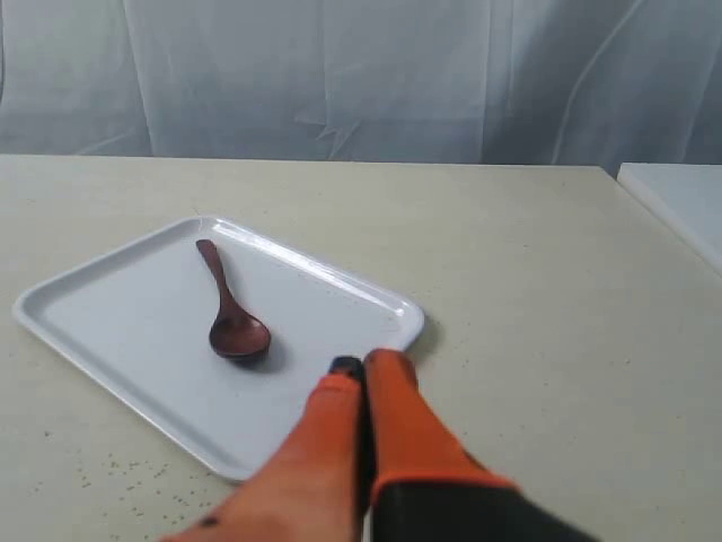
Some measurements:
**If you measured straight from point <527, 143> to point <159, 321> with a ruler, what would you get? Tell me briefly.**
Close to 0.602 m.

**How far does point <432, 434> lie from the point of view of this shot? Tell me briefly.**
0.085 m, roughly.

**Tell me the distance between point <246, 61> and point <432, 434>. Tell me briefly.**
Estimated: 0.738 m.

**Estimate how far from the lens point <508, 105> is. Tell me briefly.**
Estimated at 0.787 m.

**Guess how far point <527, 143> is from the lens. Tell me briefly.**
The depth is 0.820 m.

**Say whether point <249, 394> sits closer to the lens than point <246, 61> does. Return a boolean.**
true

